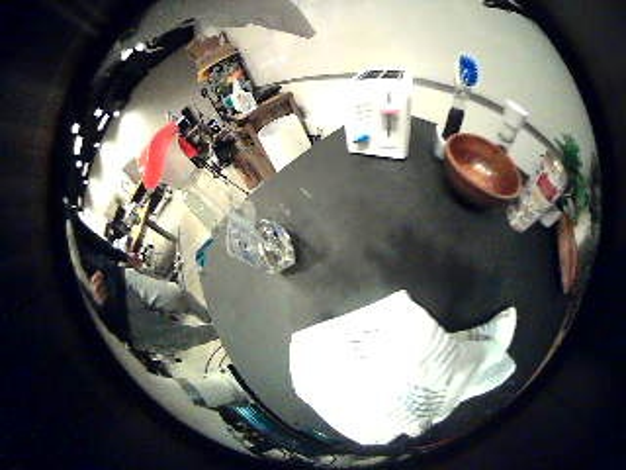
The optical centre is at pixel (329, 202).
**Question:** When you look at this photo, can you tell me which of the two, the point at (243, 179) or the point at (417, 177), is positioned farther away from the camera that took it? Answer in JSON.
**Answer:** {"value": "point at (243, 179)"}

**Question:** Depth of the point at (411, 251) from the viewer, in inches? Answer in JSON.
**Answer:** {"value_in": 9.1}

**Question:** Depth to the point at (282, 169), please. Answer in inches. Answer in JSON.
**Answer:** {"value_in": 17.5}

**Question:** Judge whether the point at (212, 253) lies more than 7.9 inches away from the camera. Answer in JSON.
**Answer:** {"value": true}

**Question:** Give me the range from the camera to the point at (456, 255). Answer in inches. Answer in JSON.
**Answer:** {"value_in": 8.0}

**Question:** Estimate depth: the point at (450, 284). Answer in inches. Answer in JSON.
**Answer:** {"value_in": 7.0}

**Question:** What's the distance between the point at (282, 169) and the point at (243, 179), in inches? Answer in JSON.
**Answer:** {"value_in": 57.5}

